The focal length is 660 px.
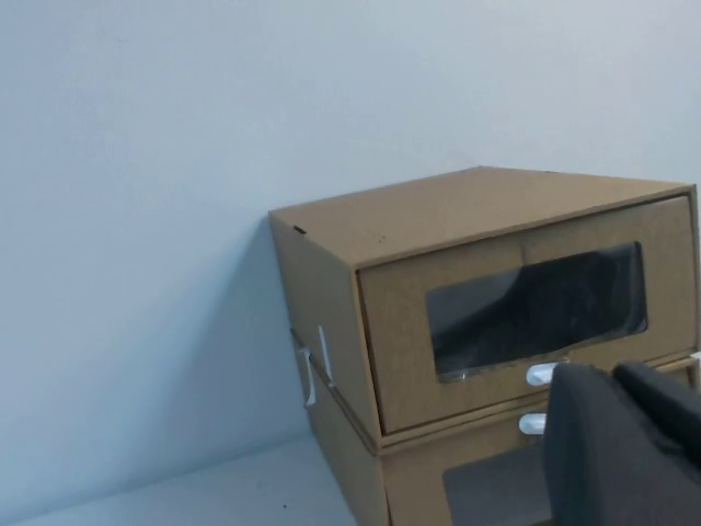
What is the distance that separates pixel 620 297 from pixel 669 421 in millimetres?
358

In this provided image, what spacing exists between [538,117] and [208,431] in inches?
16.83

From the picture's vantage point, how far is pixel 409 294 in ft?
1.28

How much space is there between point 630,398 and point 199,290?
1.686 ft

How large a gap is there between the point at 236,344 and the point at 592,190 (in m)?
0.33

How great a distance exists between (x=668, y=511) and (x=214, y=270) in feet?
1.75

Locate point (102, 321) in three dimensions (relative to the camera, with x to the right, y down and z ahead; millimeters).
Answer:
(-206, 43, 570)

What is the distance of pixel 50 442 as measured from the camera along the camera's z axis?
579 millimetres

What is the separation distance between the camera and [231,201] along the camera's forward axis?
0.58 m

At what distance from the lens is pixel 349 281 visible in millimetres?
378

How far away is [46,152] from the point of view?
1.747 ft

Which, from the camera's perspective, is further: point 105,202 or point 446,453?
point 105,202

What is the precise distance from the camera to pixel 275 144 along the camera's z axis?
57.7 centimetres

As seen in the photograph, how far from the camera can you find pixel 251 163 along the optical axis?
57.5 centimetres

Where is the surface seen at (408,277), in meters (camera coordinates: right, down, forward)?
(0.038, 0.004, 0.387)

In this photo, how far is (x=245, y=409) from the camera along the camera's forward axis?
0.62 metres

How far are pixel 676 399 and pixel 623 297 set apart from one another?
0.35 metres

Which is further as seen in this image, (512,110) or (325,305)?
(512,110)

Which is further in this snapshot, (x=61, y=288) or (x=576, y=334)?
(x=61, y=288)

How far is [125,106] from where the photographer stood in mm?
540

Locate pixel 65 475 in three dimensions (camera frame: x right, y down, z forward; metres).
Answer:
(-0.244, 0.179, 0.588)
